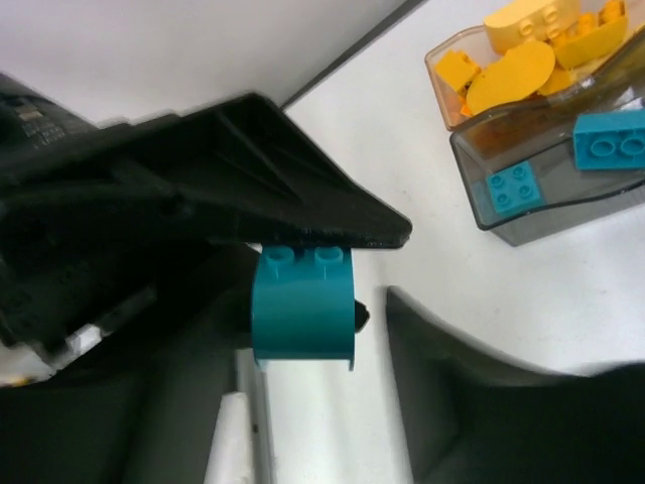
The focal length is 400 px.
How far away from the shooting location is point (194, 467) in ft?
0.357

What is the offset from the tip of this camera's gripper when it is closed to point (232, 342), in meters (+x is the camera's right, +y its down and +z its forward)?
(-0.030, 0.018, 0.005)

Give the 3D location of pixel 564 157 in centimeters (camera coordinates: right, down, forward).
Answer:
(17.8, -6.5, 29.3)

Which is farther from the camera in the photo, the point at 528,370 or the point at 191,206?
the point at 191,206

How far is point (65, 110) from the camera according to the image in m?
0.159

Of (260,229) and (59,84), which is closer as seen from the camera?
(260,229)

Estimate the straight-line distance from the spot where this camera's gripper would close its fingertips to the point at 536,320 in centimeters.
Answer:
20.5

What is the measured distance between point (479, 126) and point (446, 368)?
9.43 inches

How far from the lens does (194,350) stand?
4.33 inches

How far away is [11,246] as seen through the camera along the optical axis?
8.9cm

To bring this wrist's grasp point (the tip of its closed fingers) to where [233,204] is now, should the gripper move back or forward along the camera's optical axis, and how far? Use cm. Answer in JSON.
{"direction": "back", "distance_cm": 3.4}

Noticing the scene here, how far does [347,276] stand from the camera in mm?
118

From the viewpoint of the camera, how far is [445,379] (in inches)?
3.36

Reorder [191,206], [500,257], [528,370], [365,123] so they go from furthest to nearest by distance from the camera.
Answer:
[365,123], [500,257], [191,206], [528,370]

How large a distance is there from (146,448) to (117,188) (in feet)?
0.200

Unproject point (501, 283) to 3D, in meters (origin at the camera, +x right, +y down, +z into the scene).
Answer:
(0.134, 0.030, 0.301)

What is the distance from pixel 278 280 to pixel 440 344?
0.050 meters

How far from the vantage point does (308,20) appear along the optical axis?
0.518 metres

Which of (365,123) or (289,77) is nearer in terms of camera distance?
(365,123)

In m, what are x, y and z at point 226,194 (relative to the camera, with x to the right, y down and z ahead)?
(-0.030, -0.016, 0.123)

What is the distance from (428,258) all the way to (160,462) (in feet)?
0.948

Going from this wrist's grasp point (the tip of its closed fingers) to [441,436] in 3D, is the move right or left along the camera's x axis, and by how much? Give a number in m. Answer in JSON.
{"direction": "right", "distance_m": 0.032}

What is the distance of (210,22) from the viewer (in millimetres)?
494

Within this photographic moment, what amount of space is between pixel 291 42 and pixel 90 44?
0.254m

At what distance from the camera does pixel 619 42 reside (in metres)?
0.266

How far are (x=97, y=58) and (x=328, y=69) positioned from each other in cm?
30.8

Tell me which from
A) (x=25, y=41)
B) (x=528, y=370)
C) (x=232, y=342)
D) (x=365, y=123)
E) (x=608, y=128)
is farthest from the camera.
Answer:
(x=25, y=41)
